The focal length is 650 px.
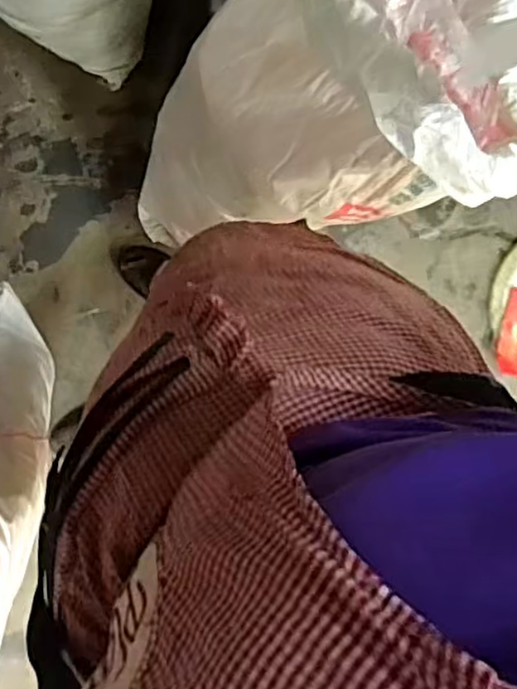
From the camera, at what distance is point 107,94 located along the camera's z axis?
106.5 centimetres

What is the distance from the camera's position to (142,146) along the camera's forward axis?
1.113 meters

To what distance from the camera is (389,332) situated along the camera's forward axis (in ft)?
1.343

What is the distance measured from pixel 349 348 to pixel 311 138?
13.16 inches

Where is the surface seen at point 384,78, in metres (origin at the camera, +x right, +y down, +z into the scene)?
(0.102, -0.220, 0.520)

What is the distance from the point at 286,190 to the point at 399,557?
579 millimetres

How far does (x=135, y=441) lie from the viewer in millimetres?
376

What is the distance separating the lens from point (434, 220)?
1.276 m

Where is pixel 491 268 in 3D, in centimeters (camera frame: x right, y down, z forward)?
(43.3, -16.2, 131.2)

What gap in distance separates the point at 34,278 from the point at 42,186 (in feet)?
0.544

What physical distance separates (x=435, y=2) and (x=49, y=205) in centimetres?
72.9

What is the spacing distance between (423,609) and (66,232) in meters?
1.034

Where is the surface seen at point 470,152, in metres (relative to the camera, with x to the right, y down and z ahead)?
(0.176, -0.167, 0.560)

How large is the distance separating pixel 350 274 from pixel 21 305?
80.6 cm

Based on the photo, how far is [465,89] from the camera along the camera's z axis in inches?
25.88

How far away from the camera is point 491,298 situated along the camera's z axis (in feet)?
4.335

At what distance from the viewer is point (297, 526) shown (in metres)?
0.236

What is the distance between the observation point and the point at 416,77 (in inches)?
20.36
